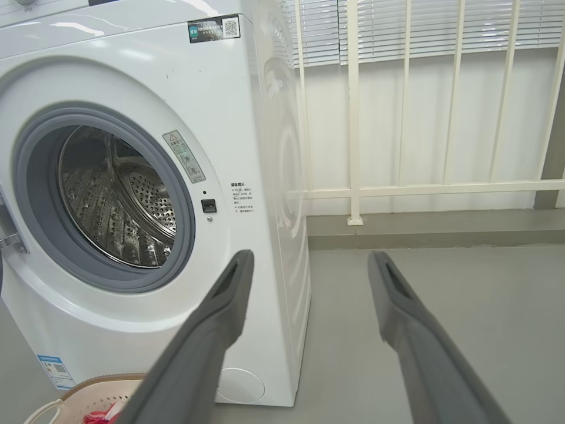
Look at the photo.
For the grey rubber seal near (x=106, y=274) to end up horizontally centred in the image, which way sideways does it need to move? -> right
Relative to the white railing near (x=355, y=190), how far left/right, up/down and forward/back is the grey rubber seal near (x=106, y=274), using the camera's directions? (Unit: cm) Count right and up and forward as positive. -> [-60.4, -20.3, -66.3]
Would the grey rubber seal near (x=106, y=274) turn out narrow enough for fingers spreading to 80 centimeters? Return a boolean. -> True
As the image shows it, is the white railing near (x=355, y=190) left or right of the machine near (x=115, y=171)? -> right
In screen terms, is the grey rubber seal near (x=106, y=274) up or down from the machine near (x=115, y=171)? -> down
